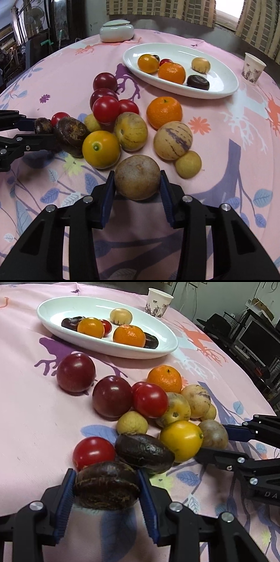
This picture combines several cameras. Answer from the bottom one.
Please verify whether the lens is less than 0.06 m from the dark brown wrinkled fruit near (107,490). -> nope
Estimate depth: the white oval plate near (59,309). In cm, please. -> That's 26.8 cm.
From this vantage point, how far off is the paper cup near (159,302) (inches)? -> 15.8 in from the camera.
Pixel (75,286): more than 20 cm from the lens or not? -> yep
